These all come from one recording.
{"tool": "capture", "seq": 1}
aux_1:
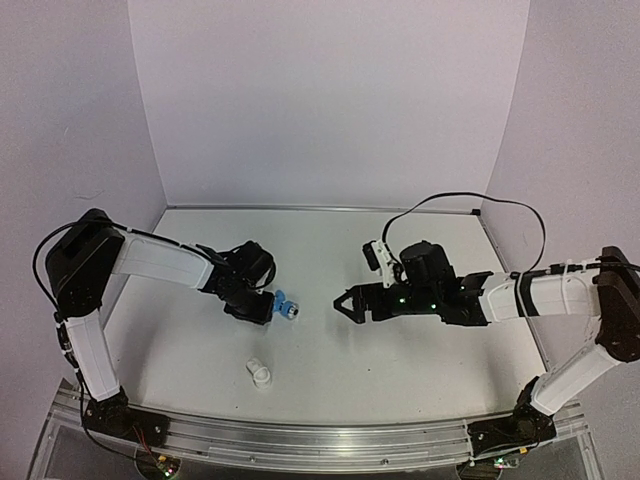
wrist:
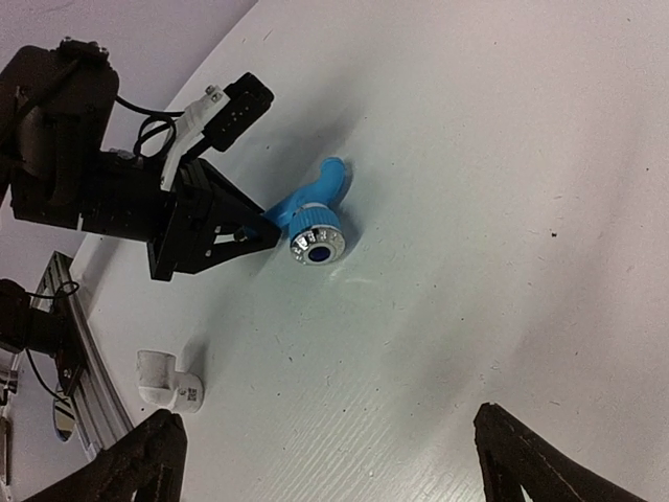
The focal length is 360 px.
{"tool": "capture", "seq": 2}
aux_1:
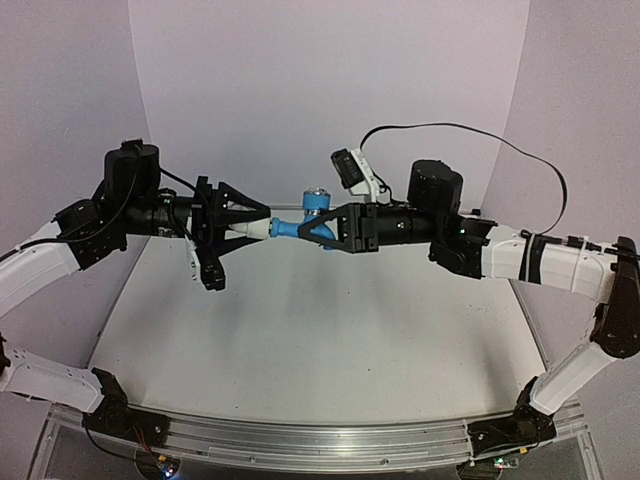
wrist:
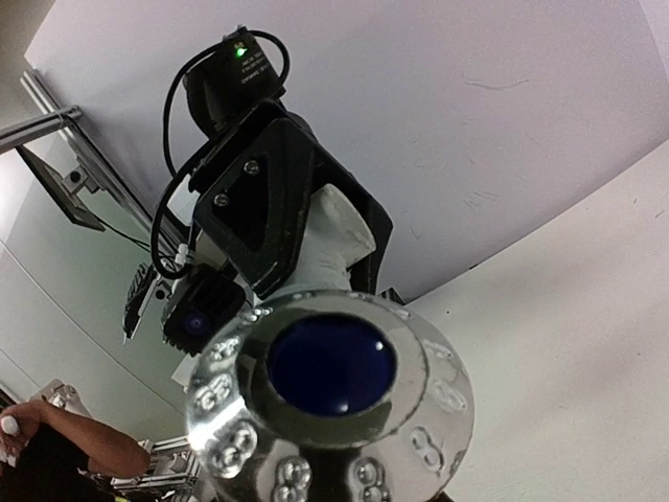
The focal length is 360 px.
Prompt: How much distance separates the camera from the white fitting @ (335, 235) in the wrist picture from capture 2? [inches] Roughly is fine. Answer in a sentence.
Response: The camera is separated from the white fitting @ (335, 235) in the wrist picture from capture 2 by 5 inches.

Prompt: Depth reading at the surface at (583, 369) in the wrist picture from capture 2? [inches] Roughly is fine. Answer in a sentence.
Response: The camera sees the surface at (583, 369) in the wrist picture from capture 2 at a depth of 14 inches.

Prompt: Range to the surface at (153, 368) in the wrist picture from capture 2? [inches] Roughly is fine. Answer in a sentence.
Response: From the look of it, the surface at (153, 368) in the wrist picture from capture 2 is 61 inches from the camera.

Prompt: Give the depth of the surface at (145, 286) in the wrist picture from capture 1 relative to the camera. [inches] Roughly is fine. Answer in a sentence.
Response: The depth at the surface at (145, 286) in the wrist picture from capture 1 is 15 inches.

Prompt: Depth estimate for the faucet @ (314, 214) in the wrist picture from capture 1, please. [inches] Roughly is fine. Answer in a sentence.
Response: The camera's distance to the faucet @ (314, 214) in the wrist picture from capture 1 comes out to 10 inches.

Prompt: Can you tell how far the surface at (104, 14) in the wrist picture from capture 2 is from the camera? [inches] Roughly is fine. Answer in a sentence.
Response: The surface at (104, 14) in the wrist picture from capture 2 appears at a camera distance of 19 inches.

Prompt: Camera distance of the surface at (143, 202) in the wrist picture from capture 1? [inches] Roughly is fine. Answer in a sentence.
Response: The surface at (143, 202) in the wrist picture from capture 1 appears at a camera distance of 8 inches.

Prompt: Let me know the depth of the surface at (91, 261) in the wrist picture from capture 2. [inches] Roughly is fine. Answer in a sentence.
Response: Seen from the camera, the surface at (91, 261) in the wrist picture from capture 2 lies at a depth of 51 inches.

